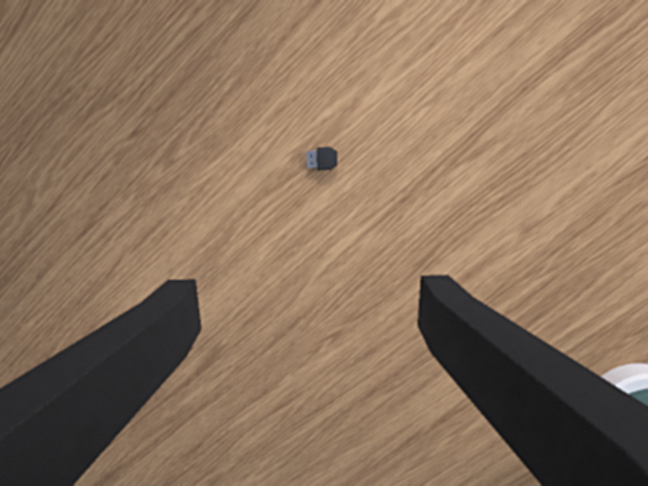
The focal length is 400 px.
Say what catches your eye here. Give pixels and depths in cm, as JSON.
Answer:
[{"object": "plug", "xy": [321, 158], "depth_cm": 33.7}]

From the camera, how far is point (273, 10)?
312mm

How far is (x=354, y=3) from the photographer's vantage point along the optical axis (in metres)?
0.311

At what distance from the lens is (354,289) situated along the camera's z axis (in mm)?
385

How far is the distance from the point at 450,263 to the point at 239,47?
26.5cm

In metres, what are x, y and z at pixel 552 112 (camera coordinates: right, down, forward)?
(0.194, -0.110, 0.338)

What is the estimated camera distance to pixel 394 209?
14.25 inches

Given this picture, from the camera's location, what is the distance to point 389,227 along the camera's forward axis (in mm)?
367

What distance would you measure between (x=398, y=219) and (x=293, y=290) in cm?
12.1

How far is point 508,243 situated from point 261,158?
24.0 cm

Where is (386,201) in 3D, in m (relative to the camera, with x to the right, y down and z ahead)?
(0.057, -0.037, 0.360)

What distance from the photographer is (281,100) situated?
332 millimetres

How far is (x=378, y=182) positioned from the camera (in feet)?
1.163

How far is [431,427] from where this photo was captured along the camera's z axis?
1.432ft

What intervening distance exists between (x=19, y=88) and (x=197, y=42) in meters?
0.154
